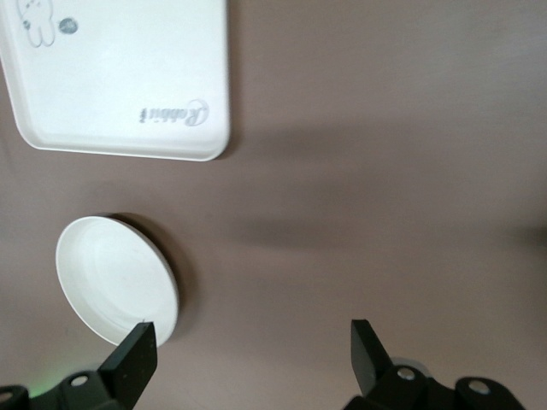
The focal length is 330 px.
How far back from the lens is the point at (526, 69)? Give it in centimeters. 24.5cm
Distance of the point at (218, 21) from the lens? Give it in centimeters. 31.1cm
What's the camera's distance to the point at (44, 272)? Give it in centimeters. 51.9cm
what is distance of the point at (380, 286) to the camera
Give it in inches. 13.2in
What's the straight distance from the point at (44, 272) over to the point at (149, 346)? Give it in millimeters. 491mm
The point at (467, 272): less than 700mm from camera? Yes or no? yes
